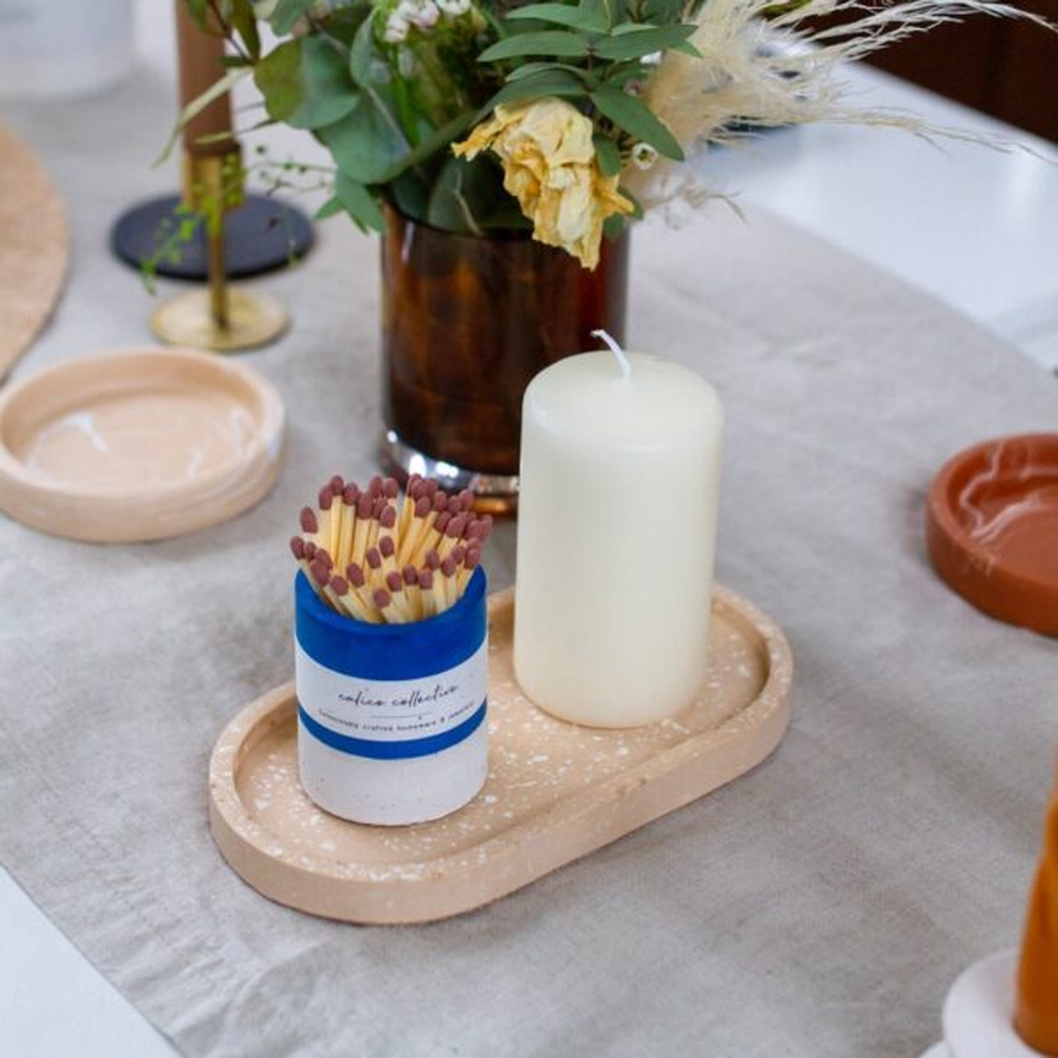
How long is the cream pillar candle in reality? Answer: 13.7 centimetres
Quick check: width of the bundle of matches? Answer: 6.4 centimetres
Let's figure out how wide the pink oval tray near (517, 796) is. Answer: 9.9 centimetres
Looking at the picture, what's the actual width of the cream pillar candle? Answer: 6.8 centimetres
